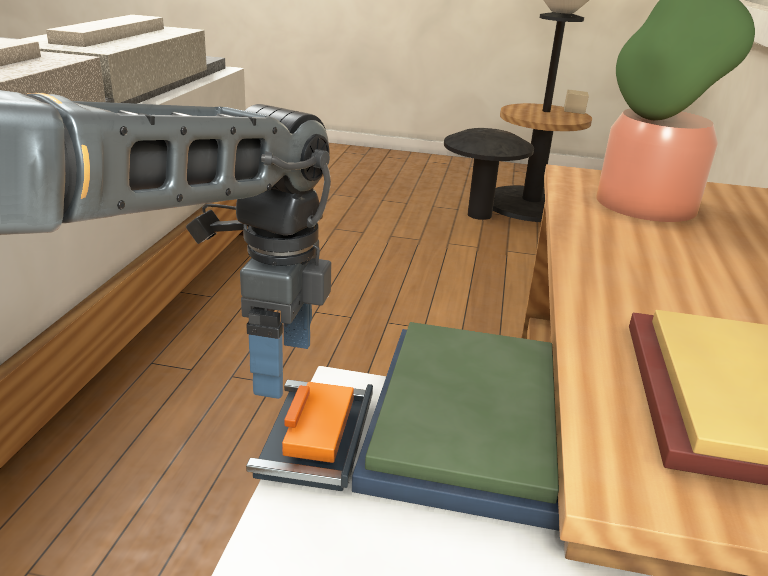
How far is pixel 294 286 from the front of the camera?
616 millimetres

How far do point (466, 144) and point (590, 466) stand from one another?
257.4cm

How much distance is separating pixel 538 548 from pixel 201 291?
2061 millimetres

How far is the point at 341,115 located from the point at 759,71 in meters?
2.443

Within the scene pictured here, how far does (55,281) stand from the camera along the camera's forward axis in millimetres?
1693

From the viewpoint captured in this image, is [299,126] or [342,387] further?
[342,387]

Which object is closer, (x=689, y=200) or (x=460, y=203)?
(x=689, y=200)

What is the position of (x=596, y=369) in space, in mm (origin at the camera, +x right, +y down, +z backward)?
(237, 91, -752)

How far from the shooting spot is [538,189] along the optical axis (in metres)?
3.423

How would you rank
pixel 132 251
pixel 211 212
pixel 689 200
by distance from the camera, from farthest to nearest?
pixel 132 251 > pixel 689 200 > pixel 211 212

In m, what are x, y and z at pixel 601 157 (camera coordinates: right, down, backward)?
(1.311, -0.787, -4.069)

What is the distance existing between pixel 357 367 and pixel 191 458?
0.596 m

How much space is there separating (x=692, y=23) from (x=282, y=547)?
97.7cm

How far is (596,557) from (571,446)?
3.87 inches

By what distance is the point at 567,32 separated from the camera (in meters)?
3.799

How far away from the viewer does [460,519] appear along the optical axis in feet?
2.050

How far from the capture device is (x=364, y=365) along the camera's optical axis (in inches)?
83.22

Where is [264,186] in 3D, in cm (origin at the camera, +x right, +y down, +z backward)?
(-9.6, -8.1, -54.1)

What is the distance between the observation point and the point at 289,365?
209.2 cm

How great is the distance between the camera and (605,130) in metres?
3.995

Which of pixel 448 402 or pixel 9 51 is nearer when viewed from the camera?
pixel 448 402

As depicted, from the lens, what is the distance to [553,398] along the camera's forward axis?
73.3 cm

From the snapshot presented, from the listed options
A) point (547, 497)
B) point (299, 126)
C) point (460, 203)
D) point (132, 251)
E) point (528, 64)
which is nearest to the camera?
point (299, 126)
